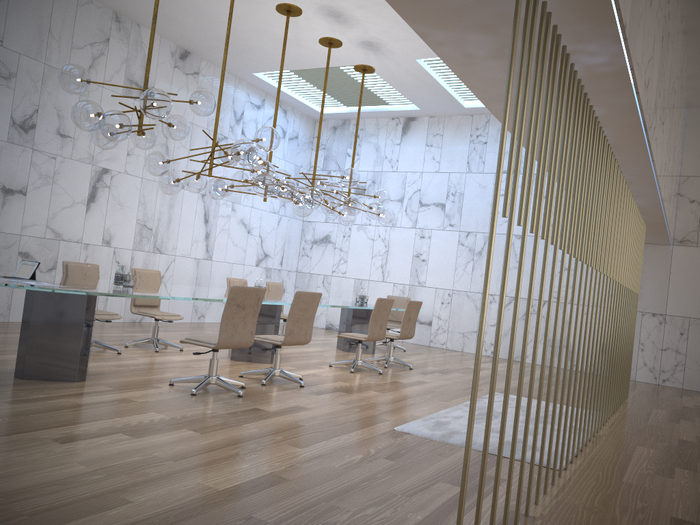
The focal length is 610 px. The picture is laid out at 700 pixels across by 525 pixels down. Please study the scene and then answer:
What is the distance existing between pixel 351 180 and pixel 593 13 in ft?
18.4

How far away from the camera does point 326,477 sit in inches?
138

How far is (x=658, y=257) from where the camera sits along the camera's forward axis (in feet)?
35.9

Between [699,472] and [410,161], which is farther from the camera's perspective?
[410,161]

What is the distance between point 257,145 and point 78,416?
3641 mm

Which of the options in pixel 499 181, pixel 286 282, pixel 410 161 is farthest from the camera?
pixel 286 282

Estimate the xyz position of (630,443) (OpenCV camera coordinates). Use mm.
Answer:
(2542, 1638, 5492)

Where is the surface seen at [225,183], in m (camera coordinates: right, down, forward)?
(-1.56, -0.99, 7.58)

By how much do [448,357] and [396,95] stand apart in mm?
5440

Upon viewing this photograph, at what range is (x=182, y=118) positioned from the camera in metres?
6.56

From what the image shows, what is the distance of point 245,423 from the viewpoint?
4529mm

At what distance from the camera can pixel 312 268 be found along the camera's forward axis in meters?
14.5

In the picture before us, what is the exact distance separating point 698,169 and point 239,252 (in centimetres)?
889

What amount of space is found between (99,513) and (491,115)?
11.6m

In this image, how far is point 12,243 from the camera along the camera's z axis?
8.58 m

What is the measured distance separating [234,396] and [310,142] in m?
10.2

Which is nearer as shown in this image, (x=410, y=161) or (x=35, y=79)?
(x=35, y=79)

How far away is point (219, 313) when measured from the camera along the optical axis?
12.5 metres

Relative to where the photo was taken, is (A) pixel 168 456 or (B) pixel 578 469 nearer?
(A) pixel 168 456

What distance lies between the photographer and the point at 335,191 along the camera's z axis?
894 centimetres

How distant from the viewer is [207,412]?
472 cm

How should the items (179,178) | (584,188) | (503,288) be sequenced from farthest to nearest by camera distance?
(179,178) → (584,188) → (503,288)

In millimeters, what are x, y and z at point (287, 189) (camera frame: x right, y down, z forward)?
(-741, -863, 7184)
